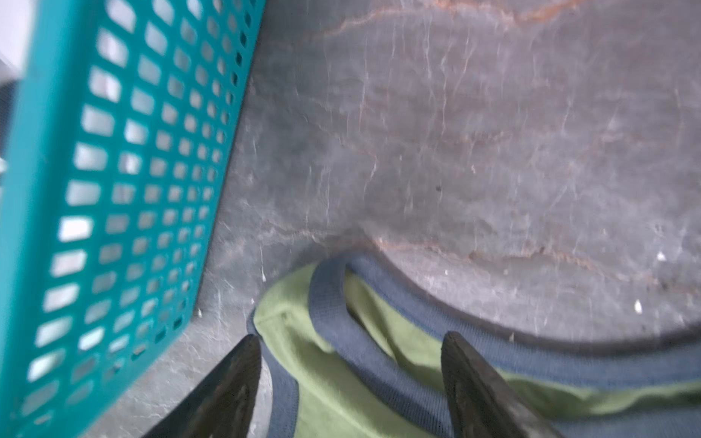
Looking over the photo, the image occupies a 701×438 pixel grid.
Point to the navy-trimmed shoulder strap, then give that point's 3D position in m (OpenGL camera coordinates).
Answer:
[333, 306], at (-0.009, -0.043, -0.134)

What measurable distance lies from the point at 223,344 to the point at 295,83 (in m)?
0.165

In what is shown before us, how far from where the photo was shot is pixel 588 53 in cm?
12.4

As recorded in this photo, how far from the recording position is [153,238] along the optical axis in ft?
0.388

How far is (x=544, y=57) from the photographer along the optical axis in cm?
12.8

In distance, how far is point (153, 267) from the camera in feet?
0.404

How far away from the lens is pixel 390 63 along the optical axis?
145 millimetres

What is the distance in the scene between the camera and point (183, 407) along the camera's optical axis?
64 mm

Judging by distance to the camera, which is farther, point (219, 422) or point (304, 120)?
point (304, 120)

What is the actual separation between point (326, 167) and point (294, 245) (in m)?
0.050

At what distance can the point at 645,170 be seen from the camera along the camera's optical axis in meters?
0.119

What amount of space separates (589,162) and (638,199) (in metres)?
0.026

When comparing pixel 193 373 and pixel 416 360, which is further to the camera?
pixel 193 373

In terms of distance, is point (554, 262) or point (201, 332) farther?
point (201, 332)

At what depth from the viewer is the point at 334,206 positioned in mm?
152

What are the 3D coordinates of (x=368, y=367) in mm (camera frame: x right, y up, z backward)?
(10, -79, -146)

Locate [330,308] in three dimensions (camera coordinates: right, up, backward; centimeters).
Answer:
(-1.1, -4.4, -13.4)

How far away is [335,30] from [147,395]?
264 millimetres
